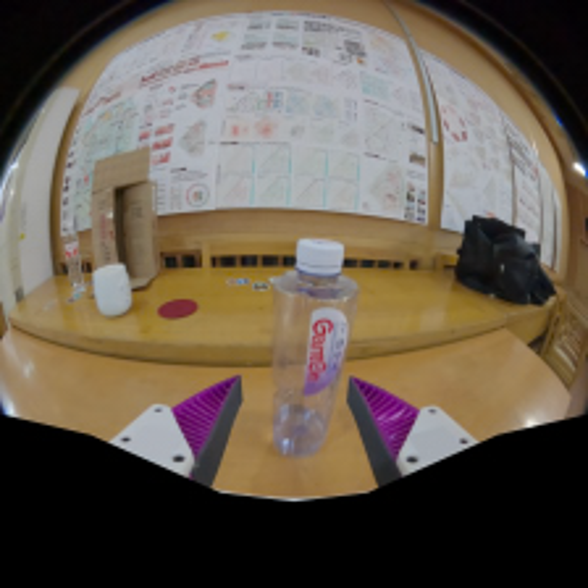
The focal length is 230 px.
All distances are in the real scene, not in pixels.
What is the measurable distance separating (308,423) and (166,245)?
2.574 ft

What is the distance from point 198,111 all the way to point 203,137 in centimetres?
12.5

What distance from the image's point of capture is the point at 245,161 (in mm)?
659

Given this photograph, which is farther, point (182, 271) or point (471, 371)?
point (182, 271)

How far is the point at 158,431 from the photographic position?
7.3 centimetres

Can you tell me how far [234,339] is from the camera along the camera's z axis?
0.356m

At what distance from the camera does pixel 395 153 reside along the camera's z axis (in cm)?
70.4

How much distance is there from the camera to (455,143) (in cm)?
70.4

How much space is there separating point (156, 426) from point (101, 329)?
40.4cm

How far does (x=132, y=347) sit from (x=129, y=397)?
10.1cm

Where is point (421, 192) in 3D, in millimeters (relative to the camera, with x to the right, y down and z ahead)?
(522, -412, 773)

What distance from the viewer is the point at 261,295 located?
52.9 centimetres

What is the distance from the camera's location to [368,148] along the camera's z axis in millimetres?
688

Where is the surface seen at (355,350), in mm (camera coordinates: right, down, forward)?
(108, 100, 385)

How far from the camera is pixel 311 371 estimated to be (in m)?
0.160

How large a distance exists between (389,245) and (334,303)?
0.809 metres

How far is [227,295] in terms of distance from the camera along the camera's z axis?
0.520 m

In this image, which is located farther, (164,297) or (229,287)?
(229,287)

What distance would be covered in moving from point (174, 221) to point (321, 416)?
2.556 ft

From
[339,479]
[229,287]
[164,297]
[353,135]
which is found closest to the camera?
[339,479]

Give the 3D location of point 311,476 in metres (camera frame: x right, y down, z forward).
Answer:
(0.018, 0.200, 0.189)

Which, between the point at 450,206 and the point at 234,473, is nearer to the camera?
the point at 234,473

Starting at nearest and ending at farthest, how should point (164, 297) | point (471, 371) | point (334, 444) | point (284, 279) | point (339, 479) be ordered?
point (284, 279) → point (339, 479) → point (334, 444) → point (471, 371) → point (164, 297)
